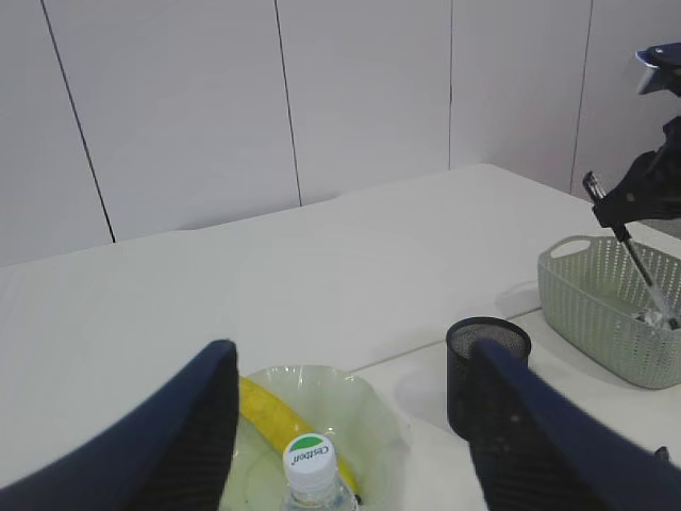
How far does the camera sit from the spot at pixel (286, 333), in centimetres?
73.3 centimetres.
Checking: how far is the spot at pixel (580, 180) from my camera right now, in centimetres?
147.8 centimetres.
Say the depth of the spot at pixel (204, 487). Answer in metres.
0.096 metres.
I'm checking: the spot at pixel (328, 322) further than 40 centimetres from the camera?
Yes.
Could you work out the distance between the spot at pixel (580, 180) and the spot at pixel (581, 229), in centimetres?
59.5 centimetres.
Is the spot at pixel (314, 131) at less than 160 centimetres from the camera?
Yes.
